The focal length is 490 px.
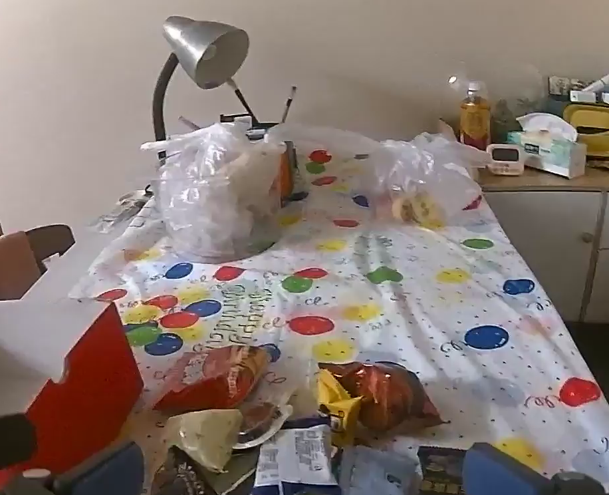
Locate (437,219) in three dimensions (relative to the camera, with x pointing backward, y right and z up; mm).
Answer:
(-804, 220, 51)

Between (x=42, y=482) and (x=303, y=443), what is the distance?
1.010 feet

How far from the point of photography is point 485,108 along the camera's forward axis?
38.69 inches

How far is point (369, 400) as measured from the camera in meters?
0.391

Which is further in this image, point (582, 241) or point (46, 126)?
point (46, 126)

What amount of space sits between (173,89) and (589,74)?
1071mm

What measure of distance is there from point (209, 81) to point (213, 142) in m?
0.243

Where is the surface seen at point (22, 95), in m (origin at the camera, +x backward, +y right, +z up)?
(-1.165, -0.766, 0.449)

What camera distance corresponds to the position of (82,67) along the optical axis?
1142 millimetres

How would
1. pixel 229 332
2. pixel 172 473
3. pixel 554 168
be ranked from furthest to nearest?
pixel 554 168 → pixel 229 332 → pixel 172 473

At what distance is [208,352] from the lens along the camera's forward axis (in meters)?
0.508

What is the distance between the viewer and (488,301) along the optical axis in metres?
0.584

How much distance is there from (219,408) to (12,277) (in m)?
0.735

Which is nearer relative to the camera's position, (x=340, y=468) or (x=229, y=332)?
(x=340, y=468)

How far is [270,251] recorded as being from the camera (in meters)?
0.775

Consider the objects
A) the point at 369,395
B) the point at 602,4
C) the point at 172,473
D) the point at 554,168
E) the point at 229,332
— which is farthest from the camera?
the point at 602,4

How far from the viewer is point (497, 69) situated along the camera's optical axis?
112.6 centimetres

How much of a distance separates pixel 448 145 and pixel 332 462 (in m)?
0.552

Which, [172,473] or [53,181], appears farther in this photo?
[53,181]

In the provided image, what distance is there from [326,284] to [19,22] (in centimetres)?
112.9

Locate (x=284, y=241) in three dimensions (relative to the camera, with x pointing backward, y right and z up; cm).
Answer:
(-79.6, -3.1, 0.9)

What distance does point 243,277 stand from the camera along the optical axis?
0.702m

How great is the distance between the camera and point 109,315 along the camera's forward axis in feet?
1.471
